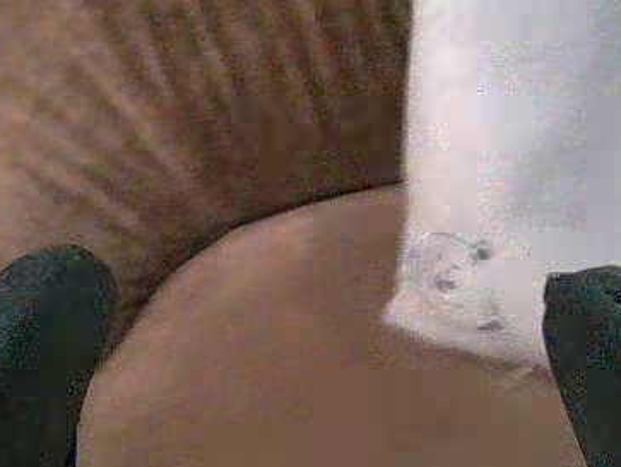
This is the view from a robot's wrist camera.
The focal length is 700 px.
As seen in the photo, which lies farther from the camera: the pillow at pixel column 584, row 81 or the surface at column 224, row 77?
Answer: the surface at column 224, row 77
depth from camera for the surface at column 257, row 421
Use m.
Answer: 0.551 metres
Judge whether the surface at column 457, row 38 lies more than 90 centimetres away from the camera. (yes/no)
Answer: no
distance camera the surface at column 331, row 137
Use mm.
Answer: 679 millimetres
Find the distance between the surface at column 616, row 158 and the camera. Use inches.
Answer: 16.2 inches
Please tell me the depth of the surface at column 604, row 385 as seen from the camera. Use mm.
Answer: 88 millimetres
